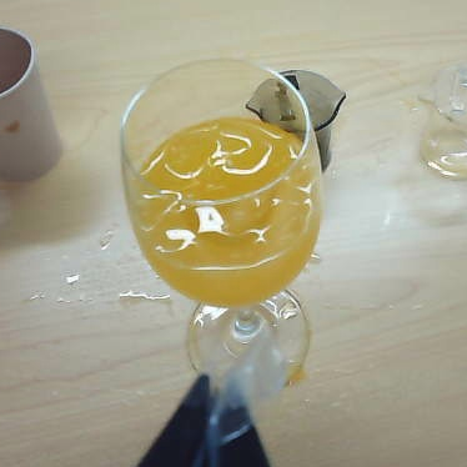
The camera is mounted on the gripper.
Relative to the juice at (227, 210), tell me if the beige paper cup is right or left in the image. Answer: left
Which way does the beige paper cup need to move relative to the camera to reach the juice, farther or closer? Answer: closer
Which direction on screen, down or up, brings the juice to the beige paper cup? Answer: up
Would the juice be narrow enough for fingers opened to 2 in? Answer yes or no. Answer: no
